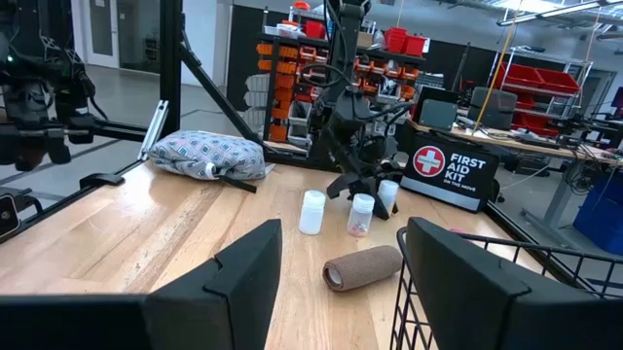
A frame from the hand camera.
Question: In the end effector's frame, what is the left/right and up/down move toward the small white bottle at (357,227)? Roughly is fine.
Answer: 6 centimetres right; 19 centimetres down

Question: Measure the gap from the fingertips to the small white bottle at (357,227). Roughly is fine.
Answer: 39 centimetres

